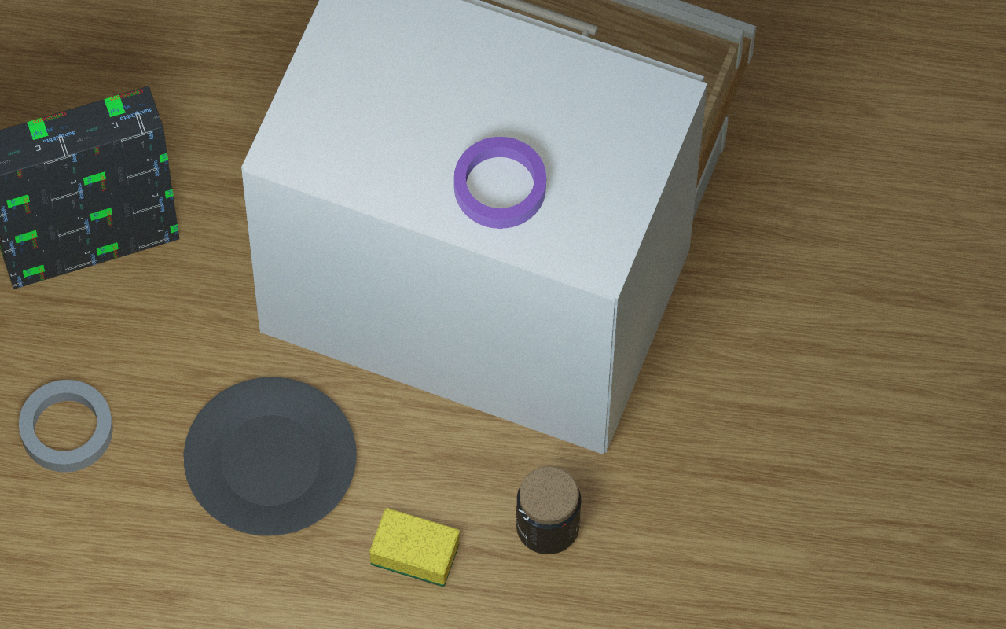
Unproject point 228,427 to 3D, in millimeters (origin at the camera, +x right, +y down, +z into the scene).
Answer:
(-327, 134, 4885)

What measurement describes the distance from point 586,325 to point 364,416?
0.424 metres

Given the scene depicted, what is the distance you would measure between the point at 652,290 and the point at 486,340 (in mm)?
210

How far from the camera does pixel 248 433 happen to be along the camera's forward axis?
488.5 centimetres

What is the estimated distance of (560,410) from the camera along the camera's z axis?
4.813 meters

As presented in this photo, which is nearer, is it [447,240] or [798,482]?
[447,240]

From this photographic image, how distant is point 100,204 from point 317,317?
28.9 cm

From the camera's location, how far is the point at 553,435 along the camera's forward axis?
16.030 feet

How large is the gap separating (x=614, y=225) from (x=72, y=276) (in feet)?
2.563

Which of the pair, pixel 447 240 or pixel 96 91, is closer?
pixel 447 240

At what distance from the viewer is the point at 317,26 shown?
464.5 cm

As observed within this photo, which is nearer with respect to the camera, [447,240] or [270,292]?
[447,240]

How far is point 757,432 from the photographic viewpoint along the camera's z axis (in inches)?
192.69

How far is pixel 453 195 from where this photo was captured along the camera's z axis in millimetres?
4554

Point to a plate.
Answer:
[269,456]

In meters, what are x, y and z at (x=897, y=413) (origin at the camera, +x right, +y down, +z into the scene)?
(0.471, 0.119, 4.906)

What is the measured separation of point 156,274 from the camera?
4979 millimetres

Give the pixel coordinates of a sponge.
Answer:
[414, 547]

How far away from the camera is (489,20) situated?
4649mm
